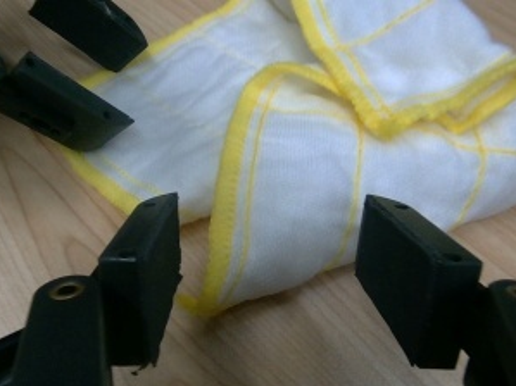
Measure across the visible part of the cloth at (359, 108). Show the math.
Real size ≈ 15.6 cm
Edges: (109, 198), (512, 53)
Size in pixels = √((512 - 109)² + (198 - 53)²) = 428 px
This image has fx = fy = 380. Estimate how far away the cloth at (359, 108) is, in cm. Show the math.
Distance from the camera = focal length · real size / size in pixels = 380 · 15.6 / 428 = 13.9 cm
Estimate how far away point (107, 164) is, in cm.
14.2
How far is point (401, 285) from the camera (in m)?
0.078
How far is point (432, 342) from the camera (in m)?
0.072
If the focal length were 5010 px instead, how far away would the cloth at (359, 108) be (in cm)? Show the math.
Distance from the camera = focal length · real size / size in pixels = 5010 · 15.6 / 428 = 182.6 cm
